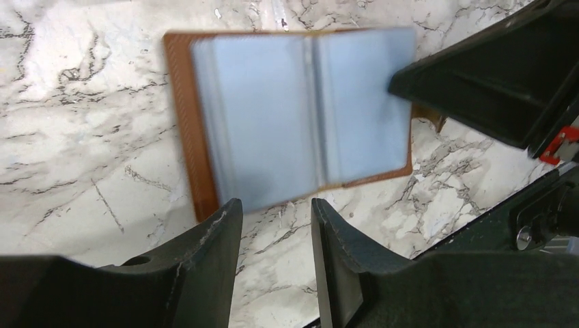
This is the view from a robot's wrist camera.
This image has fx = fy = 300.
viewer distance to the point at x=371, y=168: 0.210 m
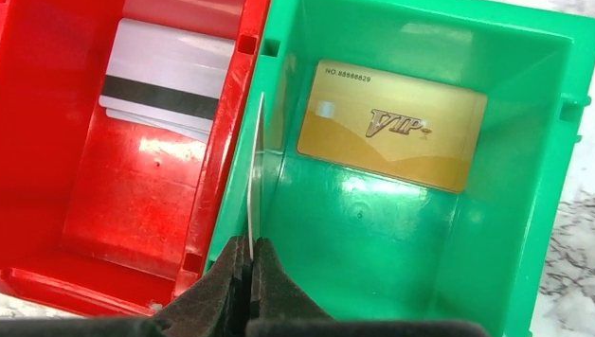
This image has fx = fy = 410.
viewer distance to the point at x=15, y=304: 0.240 m
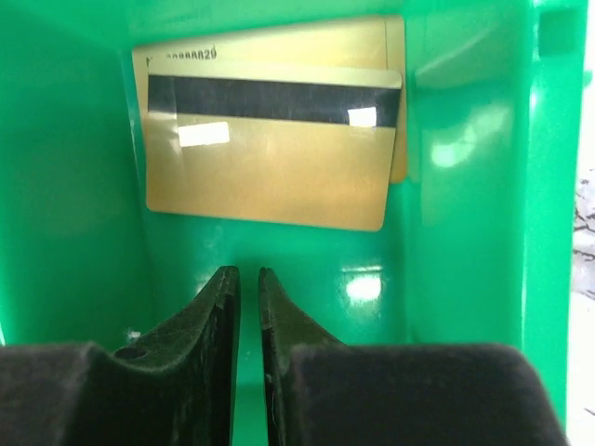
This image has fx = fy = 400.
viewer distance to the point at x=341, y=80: 0.136 m
